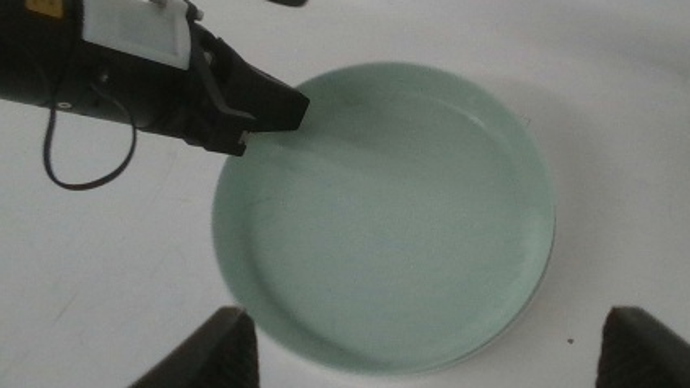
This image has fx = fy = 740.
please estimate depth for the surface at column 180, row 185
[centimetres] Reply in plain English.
It's 51.3 cm away.
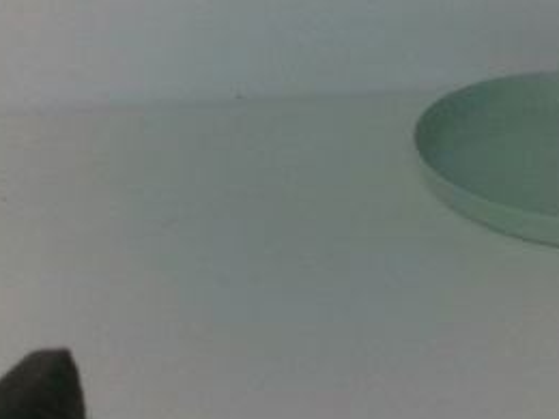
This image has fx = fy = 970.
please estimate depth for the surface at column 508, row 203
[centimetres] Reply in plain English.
It's 50.3 cm away.
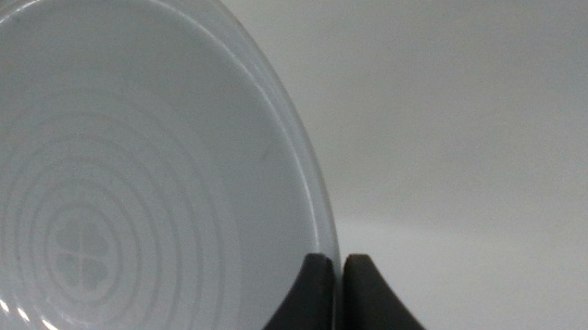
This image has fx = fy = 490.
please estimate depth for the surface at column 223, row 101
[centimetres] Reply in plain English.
It's 13.3 cm away.
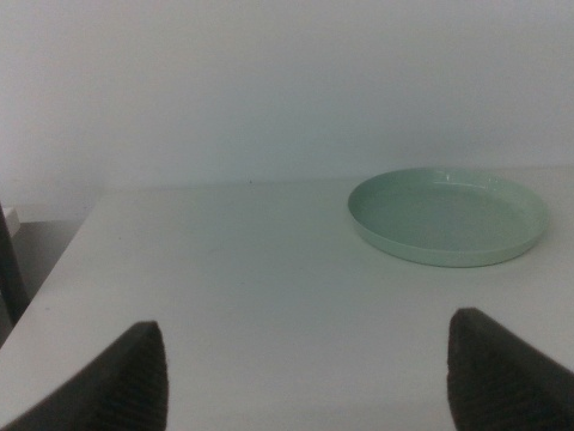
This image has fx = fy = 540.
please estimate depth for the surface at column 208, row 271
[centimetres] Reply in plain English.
It's 48.4 cm away.
